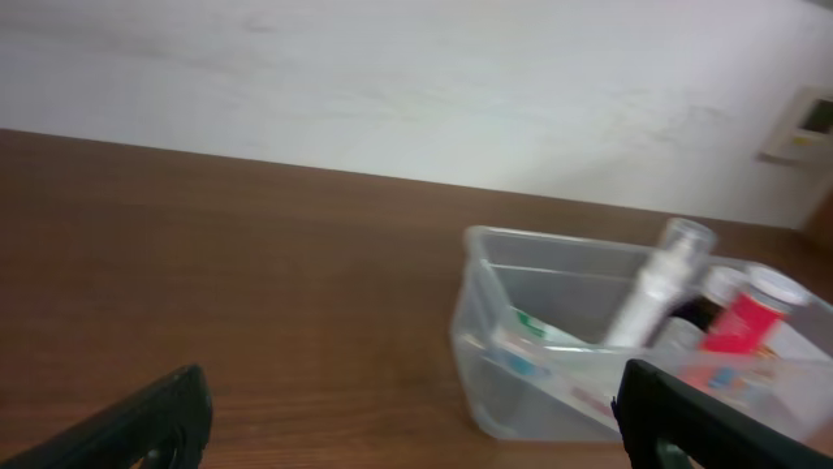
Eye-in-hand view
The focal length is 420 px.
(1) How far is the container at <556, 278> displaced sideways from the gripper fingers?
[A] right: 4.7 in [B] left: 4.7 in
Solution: [A] right: 4.7 in
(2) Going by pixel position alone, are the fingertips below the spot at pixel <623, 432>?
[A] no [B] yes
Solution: [A] no
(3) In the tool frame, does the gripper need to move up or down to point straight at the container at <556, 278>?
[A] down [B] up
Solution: [A] down
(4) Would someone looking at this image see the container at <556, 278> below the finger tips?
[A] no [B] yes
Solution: [A] no
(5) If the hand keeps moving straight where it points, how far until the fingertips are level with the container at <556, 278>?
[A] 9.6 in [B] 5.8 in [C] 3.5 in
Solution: [A] 9.6 in
